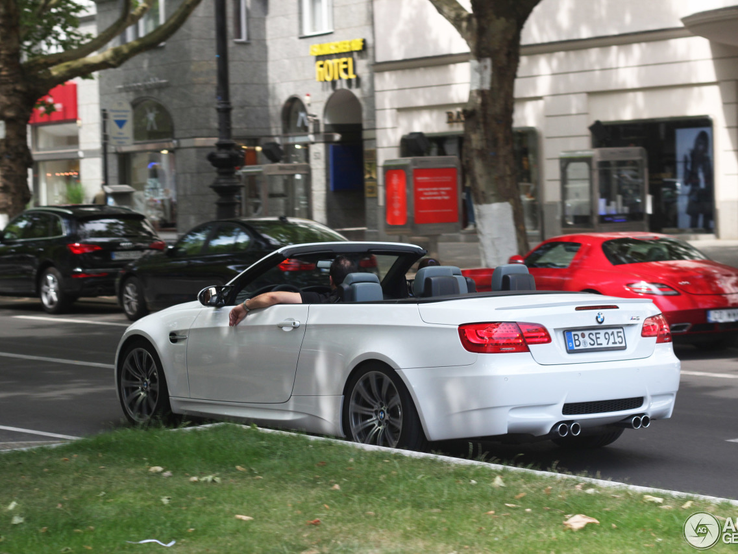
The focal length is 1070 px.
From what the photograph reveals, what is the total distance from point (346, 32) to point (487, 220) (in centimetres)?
1728

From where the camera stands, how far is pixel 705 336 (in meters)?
11.7

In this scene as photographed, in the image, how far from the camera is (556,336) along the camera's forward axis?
6021 millimetres

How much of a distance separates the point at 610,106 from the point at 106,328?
15329 millimetres

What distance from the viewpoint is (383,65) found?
30174 mm

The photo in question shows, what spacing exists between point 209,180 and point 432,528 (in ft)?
97.3

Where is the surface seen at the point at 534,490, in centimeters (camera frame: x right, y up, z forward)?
(78, -101, 509)

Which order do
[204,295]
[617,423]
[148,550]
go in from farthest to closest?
[204,295] > [617,423] > [148,550]

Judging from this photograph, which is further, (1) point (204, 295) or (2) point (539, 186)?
(2) point (539, 186)

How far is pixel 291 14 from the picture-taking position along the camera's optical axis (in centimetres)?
3302

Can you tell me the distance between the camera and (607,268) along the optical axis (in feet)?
39.3

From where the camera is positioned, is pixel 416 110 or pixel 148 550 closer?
pixel 148 550

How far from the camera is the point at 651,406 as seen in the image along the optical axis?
6329 millimetres

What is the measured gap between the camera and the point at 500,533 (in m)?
4.37

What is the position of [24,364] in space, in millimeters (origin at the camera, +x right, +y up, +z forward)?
(-3737, -943, 11637)

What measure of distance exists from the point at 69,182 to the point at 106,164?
381 inches

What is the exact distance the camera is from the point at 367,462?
223 inches

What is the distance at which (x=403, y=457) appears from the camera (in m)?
5.74

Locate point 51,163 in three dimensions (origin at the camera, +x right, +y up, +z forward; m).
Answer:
(-11.55, 4.11, 39.07)

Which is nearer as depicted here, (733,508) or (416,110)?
(733,508)

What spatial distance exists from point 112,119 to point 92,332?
1482 centimetres

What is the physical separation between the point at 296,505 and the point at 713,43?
21.6 m

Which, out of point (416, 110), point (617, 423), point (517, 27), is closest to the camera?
point (617, 423)
